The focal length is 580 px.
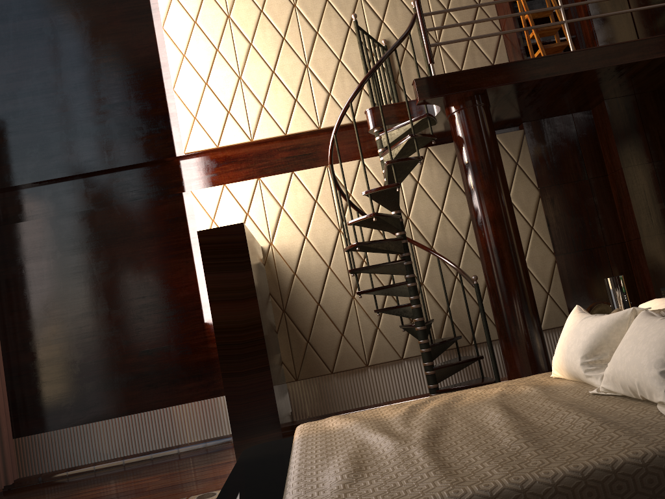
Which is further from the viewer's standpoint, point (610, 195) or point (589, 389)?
point (610, 195)

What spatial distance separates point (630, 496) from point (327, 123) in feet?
13.7

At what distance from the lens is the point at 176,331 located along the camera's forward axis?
16.0 ft

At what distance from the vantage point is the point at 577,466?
1.38 meters

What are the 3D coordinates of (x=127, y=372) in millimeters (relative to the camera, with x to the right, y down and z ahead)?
(-1711, 1028, 4809)

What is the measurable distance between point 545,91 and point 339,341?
2.57m

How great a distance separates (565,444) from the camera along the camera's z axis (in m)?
1.57

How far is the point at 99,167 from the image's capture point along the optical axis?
5016 mm

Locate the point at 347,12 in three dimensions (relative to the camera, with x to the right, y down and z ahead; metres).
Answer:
(0.13, -2.15, 5.23)

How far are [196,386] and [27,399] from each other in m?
1.39

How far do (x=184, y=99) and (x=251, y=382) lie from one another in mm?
2723

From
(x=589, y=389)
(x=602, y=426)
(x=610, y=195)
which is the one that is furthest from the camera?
(x=610, y=195)

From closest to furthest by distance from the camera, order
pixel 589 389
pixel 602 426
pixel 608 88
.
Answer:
pixel 602 426 < pixel 589 389 < pixel 608 88

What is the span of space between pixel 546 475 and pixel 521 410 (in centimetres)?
71

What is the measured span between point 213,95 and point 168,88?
0.41 meters

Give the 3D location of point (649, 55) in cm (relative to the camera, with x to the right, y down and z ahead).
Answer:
(229, -140, 415)

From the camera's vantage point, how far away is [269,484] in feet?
6.42

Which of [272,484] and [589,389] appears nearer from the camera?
[272,484]

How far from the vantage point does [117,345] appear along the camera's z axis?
4.83 m

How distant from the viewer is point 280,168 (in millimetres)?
5132

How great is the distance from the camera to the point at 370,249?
4307 millimetres

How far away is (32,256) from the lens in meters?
4.90

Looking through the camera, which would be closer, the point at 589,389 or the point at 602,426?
the point at 602,426
